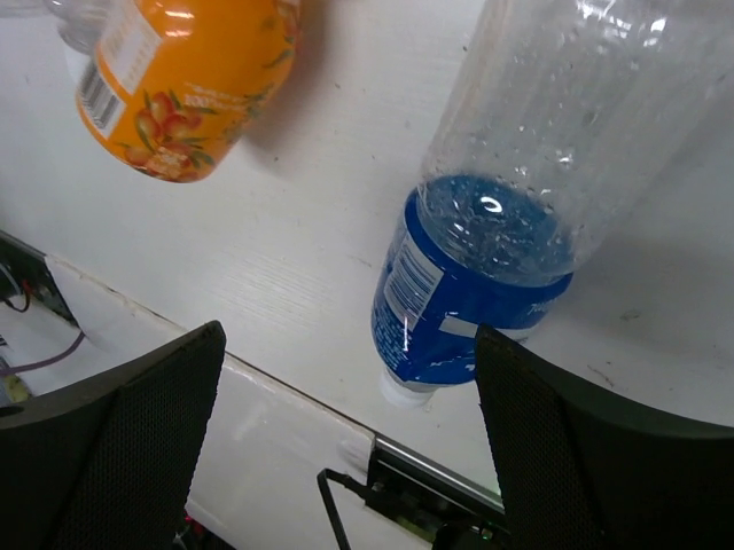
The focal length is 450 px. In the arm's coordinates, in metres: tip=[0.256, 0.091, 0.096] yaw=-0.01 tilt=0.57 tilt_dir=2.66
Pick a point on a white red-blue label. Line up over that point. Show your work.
White red-blue label: at (431, 306)
Spot straight below the gripper: (388, 287)
Error right in the image ≈ 0.019 m
Error up in the image ≈ 0.003 m
Image right, in the arm's axes = (cos(yaw), sin(yaw)) = (cos(-0.01), sin(-0.01)) = (1.000, -0.010)
Image up, in the arm's axes = (-sin(yaw), cos(yaw)) = (0.010, 1.000)
Move = error right × image right + error up × image up = 0.019 × (1.000, -0.010) + 0.003 × (0.010, 1.000) = (0.019, 0.003) m
Goal = tip + move = (0.256, 0.091) + (0.019, 0.003) = (0.275, 0.094) m
Distance to move = √(0.019² + 0.003²) = 0.019 m
Lined up already (within 0.02 m)? 0.019 < 0.02, so yes
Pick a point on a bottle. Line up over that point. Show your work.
Bottle: at (577, 97)
Spot straight below the gripper: (388, 287)
Error right in the image ≈ 0.041 m
Error up in the image ≈ 0.062 m
Image right, in the arm's axes = (cos(yaw), sin(yaw)) = (cos(-0.01), sin(-0.01)) = (1.000, -0.010)
Image up, in the arm's axes = (-sin(yaw), cos(yaw)) = (0.010, 1.000)
Move = error right × image right + error up × image up = 0.041 × (1.000, -0.010) + 0.062 × (0.010, 1.000) = (0.042, 0.062) m
Goal = tip + move = (0.256, 0.091) + (0.042, 0.062) = (0.298, 0.153) m
Distance to move = √(0.042² + 0.062²) = 0.075 m
Lined up already (within 0.02 m)? 0.075 ≥ 0.02, so no
